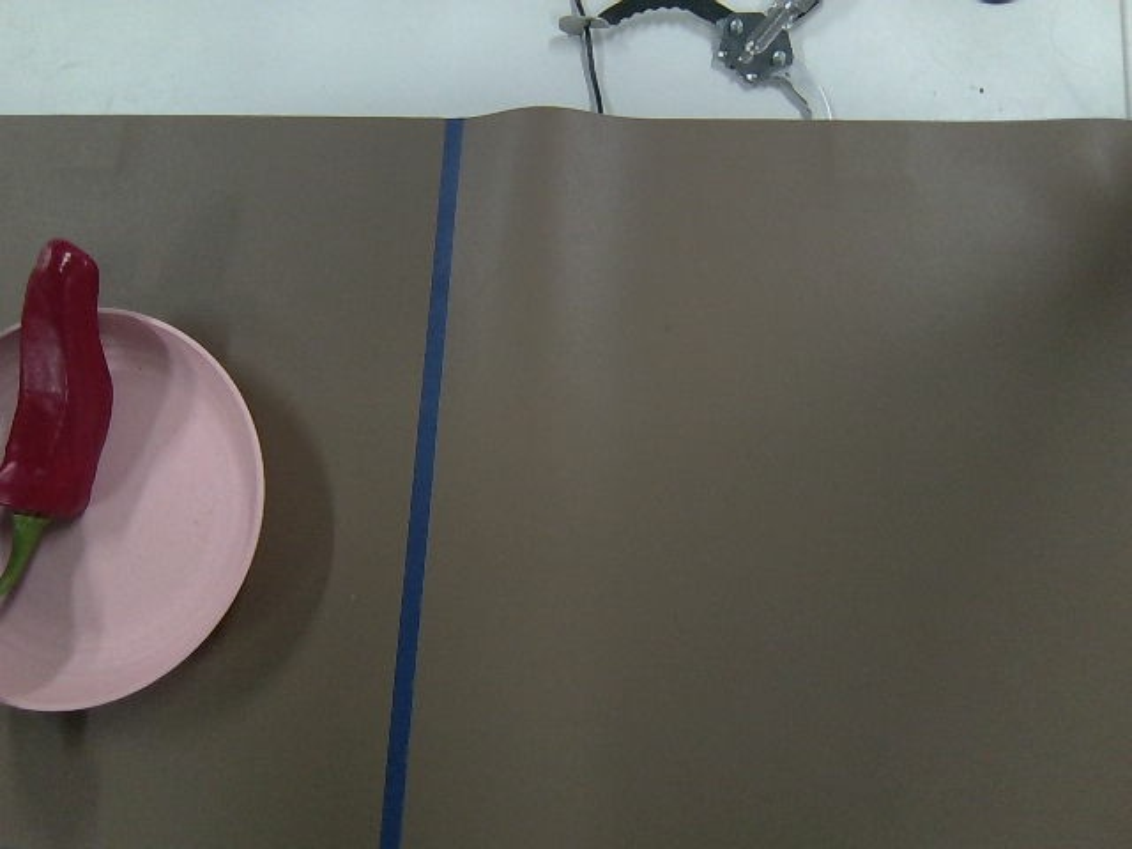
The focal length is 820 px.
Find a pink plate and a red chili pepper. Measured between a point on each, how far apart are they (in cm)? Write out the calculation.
Pink plate: at (128, 584), depth ~ 41.7 cm
Red chili pepper: at (61, 423), depth ~ 39.8 cm
Gap in the image plane ~ 8.5 cm
Depth gap = 41.7 - 39.8 = 1.9 cm
Distance = sqrt(gap in the image plane**2 + depth gap**2) = sqrt(8.5**2 + 1.9**2) = 8.7 cm
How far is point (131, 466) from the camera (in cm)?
42.7
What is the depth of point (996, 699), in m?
0.38
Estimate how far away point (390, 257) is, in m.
0.44
